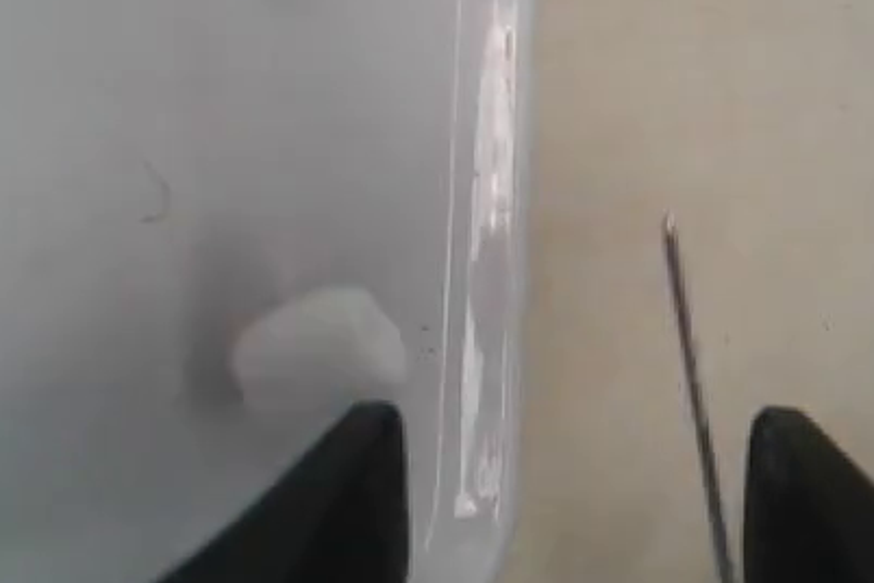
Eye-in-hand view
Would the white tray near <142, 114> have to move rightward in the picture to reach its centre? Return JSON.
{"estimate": "yes"}
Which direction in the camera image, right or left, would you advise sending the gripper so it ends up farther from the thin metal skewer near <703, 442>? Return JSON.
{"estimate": "left"}
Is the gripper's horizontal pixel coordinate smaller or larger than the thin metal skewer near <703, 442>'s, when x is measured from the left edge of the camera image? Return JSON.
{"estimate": "smaller"}
